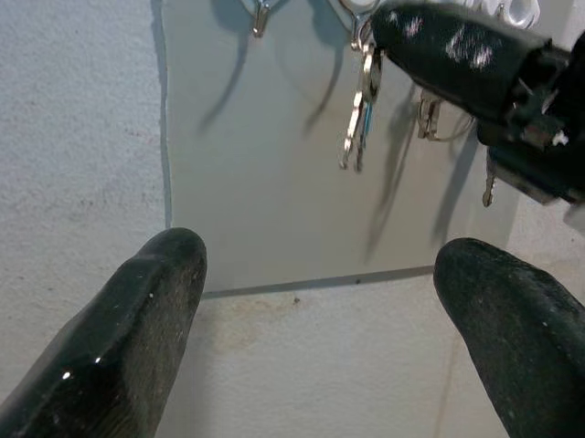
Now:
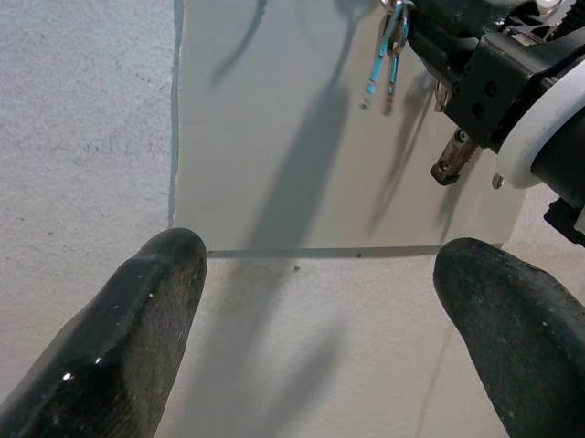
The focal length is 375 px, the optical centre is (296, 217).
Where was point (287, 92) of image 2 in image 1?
[273, 133]
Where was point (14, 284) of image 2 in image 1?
[16, 342]
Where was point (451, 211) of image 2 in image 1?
[445, 230]
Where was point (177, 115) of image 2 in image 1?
[168, 164]
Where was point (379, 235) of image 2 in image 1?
[376, 261]
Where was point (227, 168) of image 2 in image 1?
[220, 210]
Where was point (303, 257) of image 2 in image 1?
[303, 289]
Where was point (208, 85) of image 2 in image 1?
[196, 133]
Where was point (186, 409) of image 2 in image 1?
out of view
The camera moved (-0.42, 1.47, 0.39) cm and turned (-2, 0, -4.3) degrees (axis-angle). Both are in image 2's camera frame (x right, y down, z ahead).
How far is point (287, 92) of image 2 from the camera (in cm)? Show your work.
In image 1: (273, 133)
Lens distortion: small
With the camera's turn undone = (273, 133) rotated by (2, 0, 4.3) degrees = (280, 118)
Shift in y = 118 - 92 = 26 px
Pixels from centre = 118 - 217 = -99 px
Depth = (focal length * move down - pixels from centre * move ahead) / shift = (375 * 1.47 - (-99) * 0.39) / 26 = (551.25 - (-38.61)) / 26 = 589.86 / 26 = 22.7 cm
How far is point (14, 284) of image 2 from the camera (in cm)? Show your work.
In image 1: (16, 342)
Lens distortion: small
With the camera's turn undone = (16, 342) rotated by (2, 0, 4.3) degrees = (11, 307)
Shift in y = 307 - 284 = 23 px
Pixels from centre = 307 - 217 = 90 px
Depth = (focal length * move down - pixels from centre * move ahead) / shift = (375 * 1.47 - 90 * 0.39) / 23 = (551.25 - 35.1) / 23 = 516.15 / 23 = 22.4 cm
